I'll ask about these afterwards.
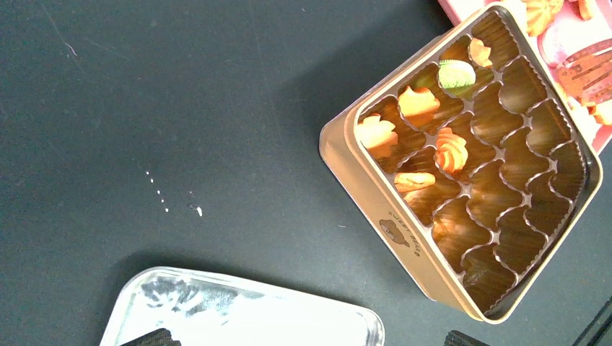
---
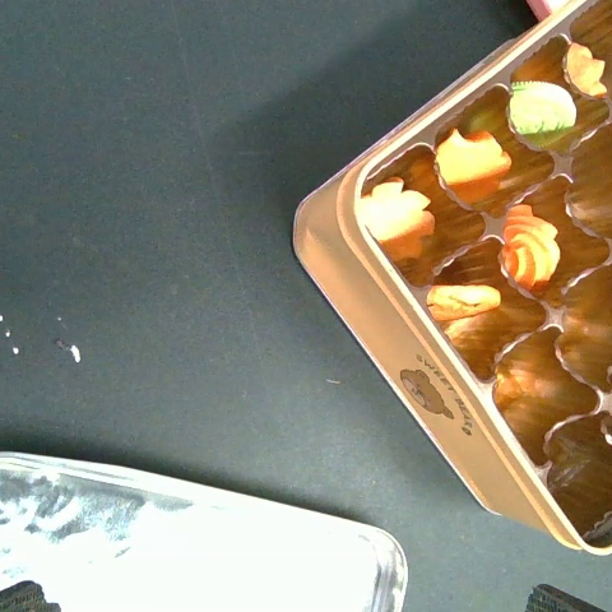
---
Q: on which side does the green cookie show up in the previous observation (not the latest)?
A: Right.
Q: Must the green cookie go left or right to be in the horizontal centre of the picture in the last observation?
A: Left.
